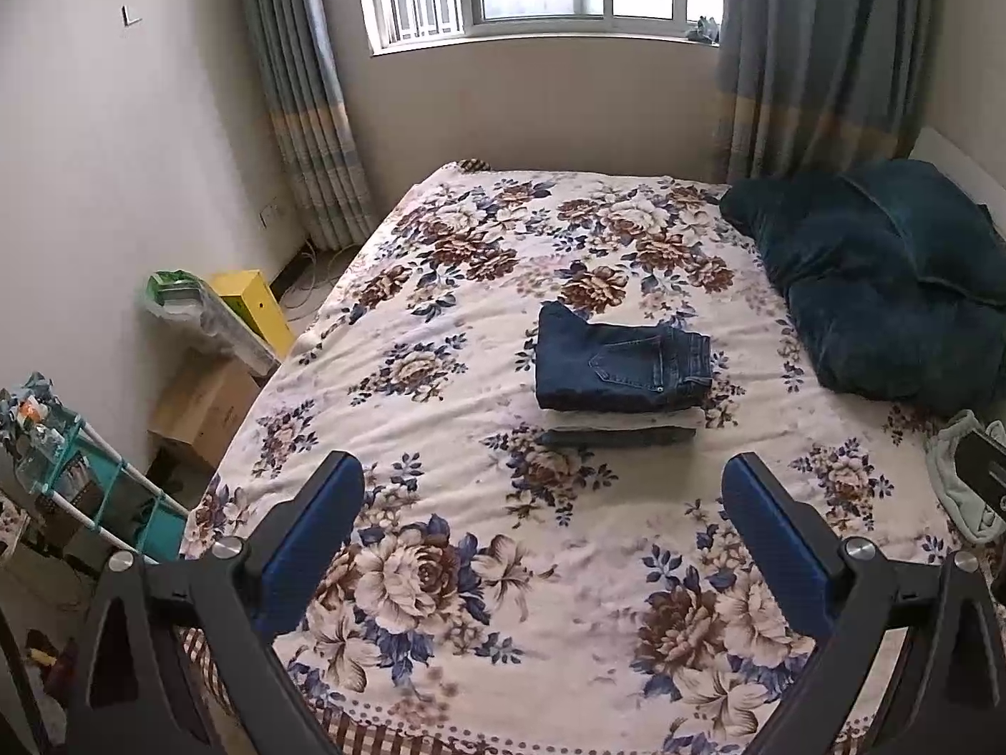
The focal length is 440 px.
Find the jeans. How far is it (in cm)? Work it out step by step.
Pixel: (594, 368)
Edges: (535, 355), (710, 361)
Apparent span = √((710 - 535)² + (361 - 355)²) = 175 px
Real span ≈ 28.9 cm
Distance from the camera = focal length · real span / apparent span = 440 · 28.9 / 175 = 72.7 cm
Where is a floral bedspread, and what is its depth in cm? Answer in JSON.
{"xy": [519, 601], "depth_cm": 56.0}
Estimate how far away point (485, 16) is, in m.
1.399
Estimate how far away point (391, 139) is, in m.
1.693
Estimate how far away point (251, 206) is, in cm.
158.8
